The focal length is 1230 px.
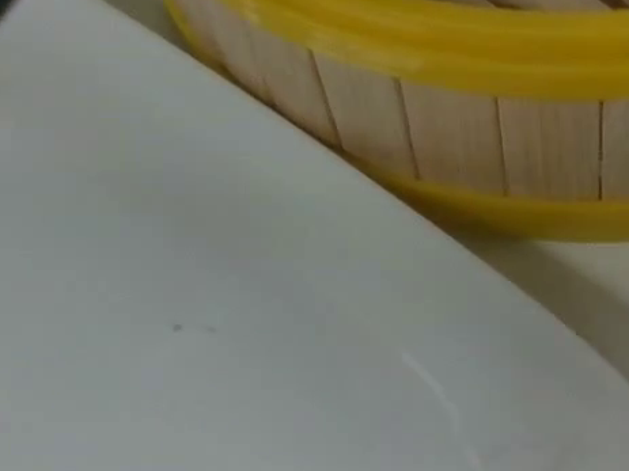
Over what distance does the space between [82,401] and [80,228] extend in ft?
0.137

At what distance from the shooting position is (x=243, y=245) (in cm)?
26.3

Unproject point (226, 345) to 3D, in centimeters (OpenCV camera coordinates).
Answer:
(-1.8, 2.3, 25.6)

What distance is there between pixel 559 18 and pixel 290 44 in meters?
0.051

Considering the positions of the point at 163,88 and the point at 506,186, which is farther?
the point at 163,88

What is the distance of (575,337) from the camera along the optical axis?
0.745ft

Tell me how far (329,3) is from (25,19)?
107 mm

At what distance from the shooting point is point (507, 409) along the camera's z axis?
0.229 metres

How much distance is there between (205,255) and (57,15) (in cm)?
7.0

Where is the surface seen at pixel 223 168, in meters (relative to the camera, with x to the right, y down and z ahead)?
(-0.020, -0.014, 0.266)

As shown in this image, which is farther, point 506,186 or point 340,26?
point 506,186

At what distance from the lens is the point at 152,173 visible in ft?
0.905

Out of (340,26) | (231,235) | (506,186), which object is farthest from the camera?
(231,235)

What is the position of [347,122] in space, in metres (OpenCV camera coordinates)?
(0.006, -0.022, 0.244)

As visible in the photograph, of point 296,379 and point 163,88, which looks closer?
point 296,379

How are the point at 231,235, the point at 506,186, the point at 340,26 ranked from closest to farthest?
the point at 340,26 → the point at 506,186 → the point at 231,235

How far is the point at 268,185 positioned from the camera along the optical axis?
0.260 meters

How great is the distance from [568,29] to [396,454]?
0.088 meters

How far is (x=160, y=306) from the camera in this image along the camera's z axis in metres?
0.264

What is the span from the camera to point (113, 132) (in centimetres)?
28.1

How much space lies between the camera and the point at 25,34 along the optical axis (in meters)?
0.293

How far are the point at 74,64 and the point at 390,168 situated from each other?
8.4cm

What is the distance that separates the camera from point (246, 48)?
0.246m
